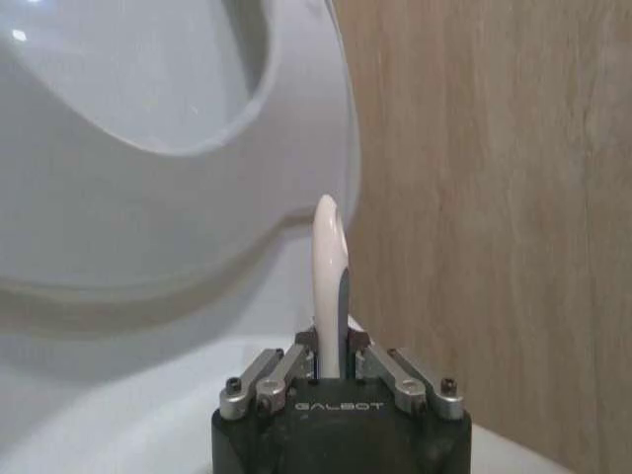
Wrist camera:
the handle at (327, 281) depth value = 19.0cm.
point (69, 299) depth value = 16.1cm.
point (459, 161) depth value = 52.3cm.
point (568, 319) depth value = 43.5cm.
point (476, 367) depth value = 51.7cm.
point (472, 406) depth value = 52.3cm.
